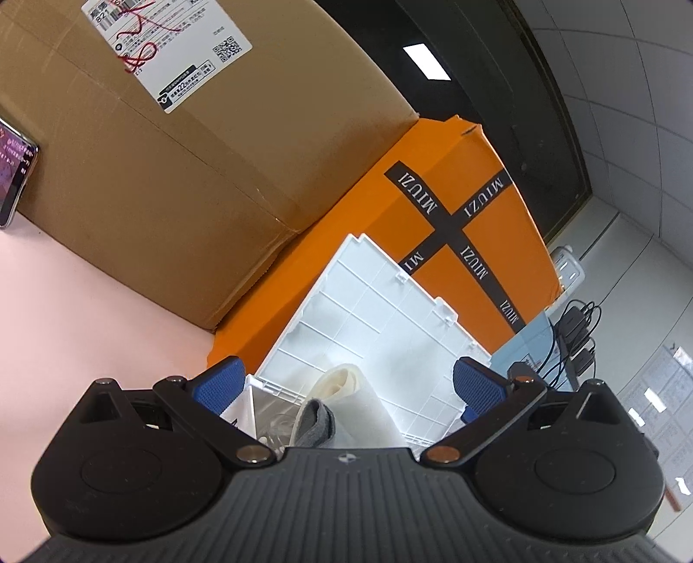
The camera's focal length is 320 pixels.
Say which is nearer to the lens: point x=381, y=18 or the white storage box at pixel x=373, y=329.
white storage box at pixel x=373, y=329
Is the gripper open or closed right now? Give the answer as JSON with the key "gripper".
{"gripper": "open"}
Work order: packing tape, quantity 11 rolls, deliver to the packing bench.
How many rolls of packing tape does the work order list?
11 rolls
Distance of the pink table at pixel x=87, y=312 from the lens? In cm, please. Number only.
19.7
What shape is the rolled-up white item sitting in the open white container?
It is roughly a cylinder, like a rolled-up sheet.
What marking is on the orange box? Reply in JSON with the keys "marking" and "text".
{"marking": "crossing black bands with pale lettering", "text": "MIUZI"}
